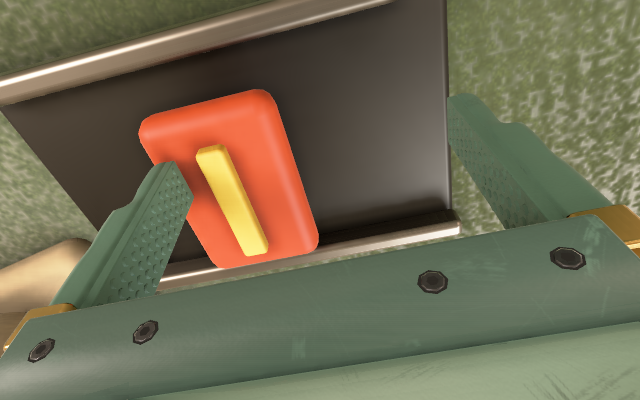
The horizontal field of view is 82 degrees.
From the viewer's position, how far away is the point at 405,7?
0.156 m

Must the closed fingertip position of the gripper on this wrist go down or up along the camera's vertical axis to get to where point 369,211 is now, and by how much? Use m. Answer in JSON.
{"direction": "down", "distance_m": 0.027}

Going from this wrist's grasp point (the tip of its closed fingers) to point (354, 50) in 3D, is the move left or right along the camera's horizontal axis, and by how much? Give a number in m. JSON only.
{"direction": "right", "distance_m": 0.020}

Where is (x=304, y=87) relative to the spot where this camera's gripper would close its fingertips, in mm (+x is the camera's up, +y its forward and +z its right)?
(34, 25, -4)

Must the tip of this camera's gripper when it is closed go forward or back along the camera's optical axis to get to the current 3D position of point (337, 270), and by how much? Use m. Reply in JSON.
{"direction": "back", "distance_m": 0.086}

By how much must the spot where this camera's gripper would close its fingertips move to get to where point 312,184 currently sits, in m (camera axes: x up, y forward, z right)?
(-0.011, 0.058, 0.000)

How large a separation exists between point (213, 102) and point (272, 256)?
0.272 feet

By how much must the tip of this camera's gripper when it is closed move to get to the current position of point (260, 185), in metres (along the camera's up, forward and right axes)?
(-0.014, 0.012, -0.023)

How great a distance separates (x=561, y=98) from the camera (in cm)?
18.5

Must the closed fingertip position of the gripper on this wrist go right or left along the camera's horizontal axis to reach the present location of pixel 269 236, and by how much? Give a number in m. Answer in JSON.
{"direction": "left", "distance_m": 0.021}

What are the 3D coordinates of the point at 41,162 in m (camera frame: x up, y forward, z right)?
(0.020, 0.199, -0.151)

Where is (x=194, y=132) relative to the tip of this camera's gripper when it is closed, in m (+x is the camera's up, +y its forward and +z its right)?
(0.007, -0.004, -0.047)

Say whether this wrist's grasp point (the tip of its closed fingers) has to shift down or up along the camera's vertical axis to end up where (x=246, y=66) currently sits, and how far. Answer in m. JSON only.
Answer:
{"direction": "up", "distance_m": 0.041}

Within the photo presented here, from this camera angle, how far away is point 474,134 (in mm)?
117

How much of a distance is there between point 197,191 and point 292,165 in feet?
0.145

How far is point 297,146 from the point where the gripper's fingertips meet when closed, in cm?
4.5

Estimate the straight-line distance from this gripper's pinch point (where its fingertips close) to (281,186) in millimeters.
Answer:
23

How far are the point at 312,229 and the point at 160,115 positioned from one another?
86 mm

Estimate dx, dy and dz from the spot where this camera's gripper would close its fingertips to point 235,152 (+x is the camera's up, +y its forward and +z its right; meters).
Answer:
(0.000, 0.002, -0.031)

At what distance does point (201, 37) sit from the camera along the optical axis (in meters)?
0.147
